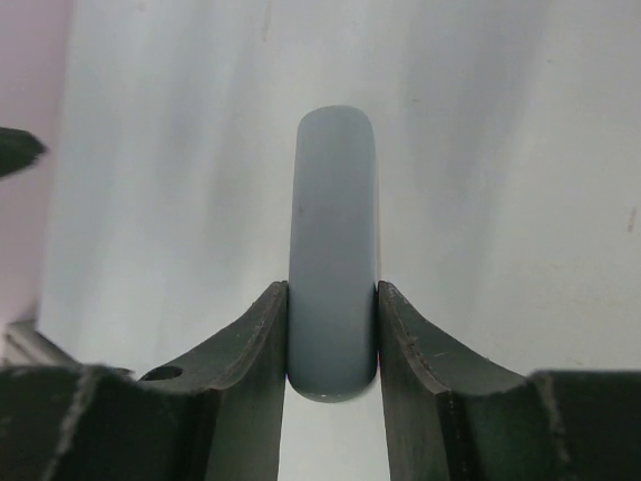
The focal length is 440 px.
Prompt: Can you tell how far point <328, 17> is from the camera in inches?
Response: Estimated at 10.3 inches.

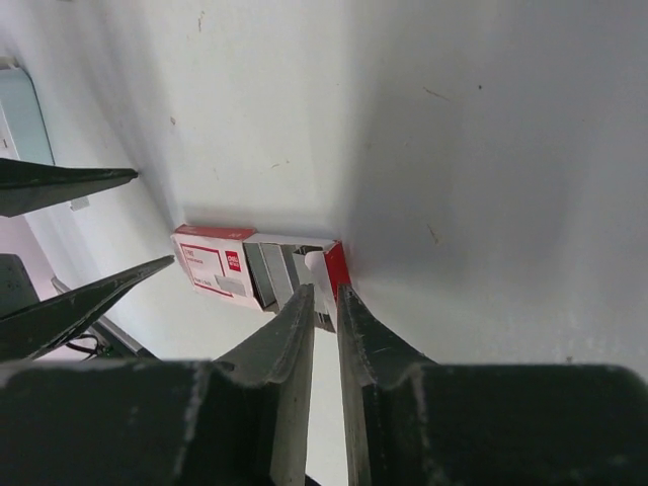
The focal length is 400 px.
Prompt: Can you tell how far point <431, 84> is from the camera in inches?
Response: Estimated at 4.0 inches.

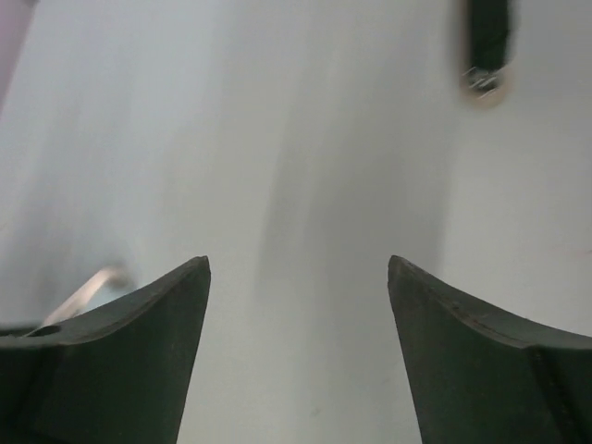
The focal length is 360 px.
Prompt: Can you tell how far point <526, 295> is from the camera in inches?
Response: Estimated at 8.9 inches.

